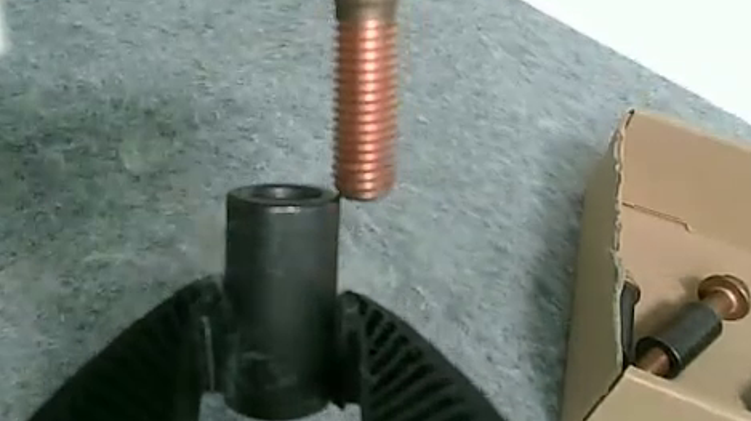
Give me the width of the black sleeve, please. Tell me briefly.
About 18 millimeters.
How much length does the black sleeve have? Tell me briefly.
Estimated 37 millimeters.
